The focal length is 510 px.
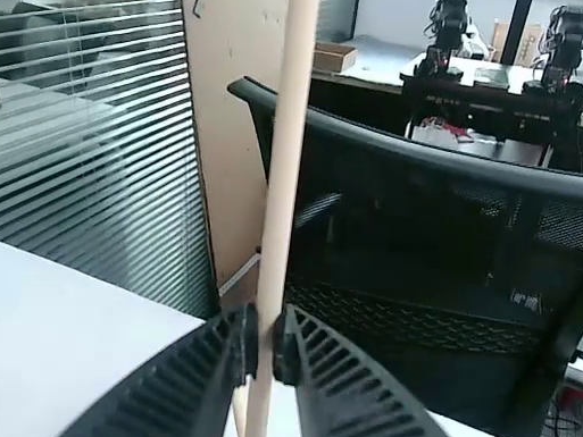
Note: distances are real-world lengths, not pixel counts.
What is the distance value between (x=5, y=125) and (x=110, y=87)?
0.775 feet

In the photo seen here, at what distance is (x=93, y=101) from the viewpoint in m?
1.014

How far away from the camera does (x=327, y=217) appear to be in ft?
2.289

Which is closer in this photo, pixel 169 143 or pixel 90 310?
pixel 90 310

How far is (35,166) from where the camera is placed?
3.078 feet

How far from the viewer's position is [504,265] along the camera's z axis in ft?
2.124

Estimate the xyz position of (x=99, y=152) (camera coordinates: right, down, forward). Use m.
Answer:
(-0.395, -0.135, 1.057)

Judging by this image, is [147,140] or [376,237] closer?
[376,237]

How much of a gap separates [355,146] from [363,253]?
17.6 centimetres

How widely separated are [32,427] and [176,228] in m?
0.956

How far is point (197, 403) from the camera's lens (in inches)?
3.70

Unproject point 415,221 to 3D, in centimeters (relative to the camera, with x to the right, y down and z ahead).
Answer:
(15.4, 0.4, 63.8)

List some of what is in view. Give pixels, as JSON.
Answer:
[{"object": "single chopstick", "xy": [293, 132]}, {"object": "black mesh chair", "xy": [458, 246]}]

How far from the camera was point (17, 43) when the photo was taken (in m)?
0.853

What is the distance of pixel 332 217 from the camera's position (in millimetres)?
694

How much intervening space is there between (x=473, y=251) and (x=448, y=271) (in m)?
0.045

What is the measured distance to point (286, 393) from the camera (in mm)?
459

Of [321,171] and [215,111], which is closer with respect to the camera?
[321,171]
